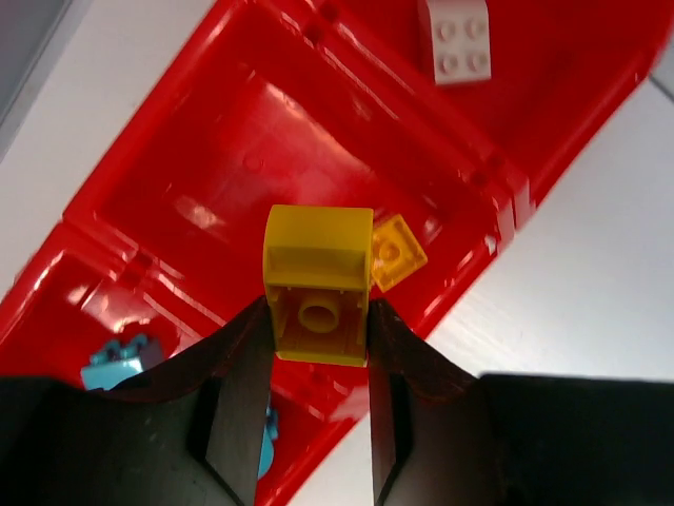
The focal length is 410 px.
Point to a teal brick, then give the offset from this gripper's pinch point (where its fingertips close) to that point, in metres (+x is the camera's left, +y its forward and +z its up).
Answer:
(114,365), offset (0.113, 0.071, -0.040)

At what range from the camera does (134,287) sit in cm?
16.4

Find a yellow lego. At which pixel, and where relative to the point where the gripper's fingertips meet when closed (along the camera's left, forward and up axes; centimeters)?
[316,283], offset (-0.1, -2.9, 1.0)

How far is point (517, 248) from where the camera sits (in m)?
0.265

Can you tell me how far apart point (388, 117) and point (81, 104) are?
17.0cm

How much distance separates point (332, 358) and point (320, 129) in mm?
146

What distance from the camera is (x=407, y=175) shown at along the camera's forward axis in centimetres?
22.0

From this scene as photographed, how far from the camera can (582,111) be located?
0.208m

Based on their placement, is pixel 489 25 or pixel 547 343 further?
pixel 547 343

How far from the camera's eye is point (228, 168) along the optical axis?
23.5 cm

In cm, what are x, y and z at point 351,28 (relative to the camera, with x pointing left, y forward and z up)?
(-0.7, 16.3, 9.2)

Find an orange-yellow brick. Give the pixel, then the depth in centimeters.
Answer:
(395,253), 23.0 centimeters

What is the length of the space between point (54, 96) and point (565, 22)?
28.2 cm

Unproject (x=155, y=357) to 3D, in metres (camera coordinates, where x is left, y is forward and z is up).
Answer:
(0.105, 0.243, -0.058)

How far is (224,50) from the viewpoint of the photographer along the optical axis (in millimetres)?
164

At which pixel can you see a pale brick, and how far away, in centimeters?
(460, 42), 21.5 centimeters

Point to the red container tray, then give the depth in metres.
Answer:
[211, 137], 0.231 metres

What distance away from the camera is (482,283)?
268 millimetres

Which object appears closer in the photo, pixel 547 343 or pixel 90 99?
pixel 90 99

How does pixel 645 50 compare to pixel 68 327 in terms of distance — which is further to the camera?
pixel 68 327

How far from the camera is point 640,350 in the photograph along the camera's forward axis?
291 millimetres

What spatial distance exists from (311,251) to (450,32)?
16.3 cm
